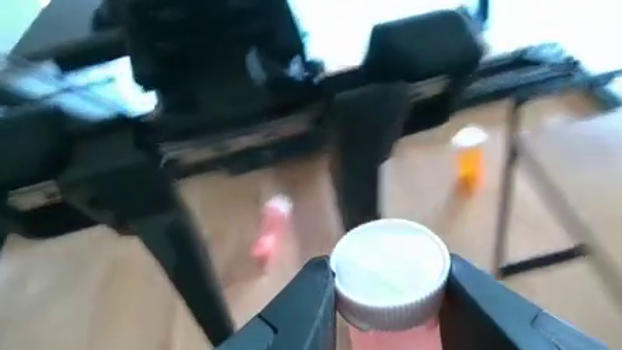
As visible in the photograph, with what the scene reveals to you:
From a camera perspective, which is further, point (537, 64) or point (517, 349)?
point (537, 64)

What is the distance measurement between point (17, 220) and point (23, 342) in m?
0.361

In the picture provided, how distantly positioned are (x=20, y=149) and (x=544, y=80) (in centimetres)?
57.2

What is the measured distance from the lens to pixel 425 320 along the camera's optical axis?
9.2 centimetres

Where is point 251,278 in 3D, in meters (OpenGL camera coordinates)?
(-0.056, -0.099, -0.442)

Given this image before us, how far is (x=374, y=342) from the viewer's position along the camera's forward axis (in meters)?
0.096

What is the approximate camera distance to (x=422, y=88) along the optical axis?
169mm

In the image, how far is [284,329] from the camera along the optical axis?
69 millimetres

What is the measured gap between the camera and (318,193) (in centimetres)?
51.0

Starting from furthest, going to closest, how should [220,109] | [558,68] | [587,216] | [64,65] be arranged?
[64,65] → [558,68] → [587,216] → [220,109]

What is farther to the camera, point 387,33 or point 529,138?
point 529,138

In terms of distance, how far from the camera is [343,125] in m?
0.171

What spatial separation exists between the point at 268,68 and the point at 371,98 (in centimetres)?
3.9

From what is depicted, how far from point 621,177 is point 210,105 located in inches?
8.94

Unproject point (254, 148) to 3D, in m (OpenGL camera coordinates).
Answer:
(-0.020, 0.009, -0.165)

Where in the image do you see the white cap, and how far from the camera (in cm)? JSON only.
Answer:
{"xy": [390, 275], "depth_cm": 9.4}

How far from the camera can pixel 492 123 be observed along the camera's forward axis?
534mm

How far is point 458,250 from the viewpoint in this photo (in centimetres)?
41.2
